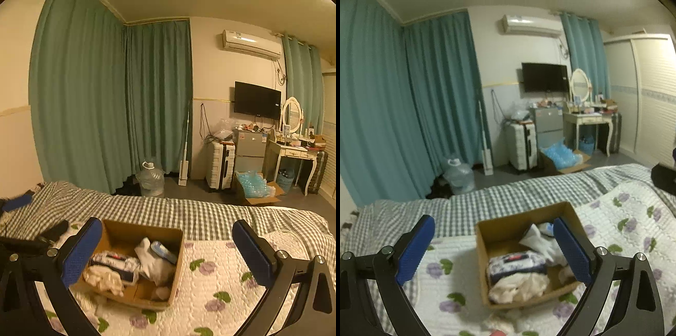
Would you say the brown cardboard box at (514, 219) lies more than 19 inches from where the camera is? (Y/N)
N.
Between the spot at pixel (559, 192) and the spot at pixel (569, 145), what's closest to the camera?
The spot at pixel (559, 192).
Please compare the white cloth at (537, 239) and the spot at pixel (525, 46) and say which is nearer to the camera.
The white cloth at (537, 239).
